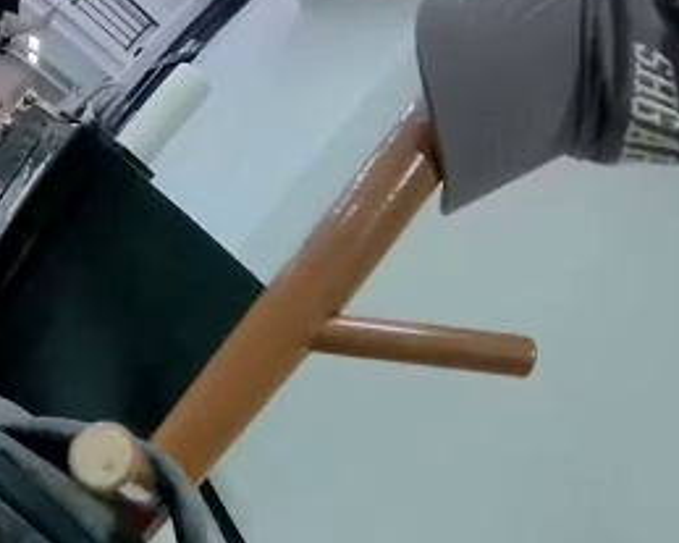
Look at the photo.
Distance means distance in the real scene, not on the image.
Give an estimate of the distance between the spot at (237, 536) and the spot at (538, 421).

0.855 m.

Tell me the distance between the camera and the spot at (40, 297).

0.395 m.

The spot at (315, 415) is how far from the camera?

1.038 m.

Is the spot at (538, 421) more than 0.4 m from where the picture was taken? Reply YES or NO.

YES.

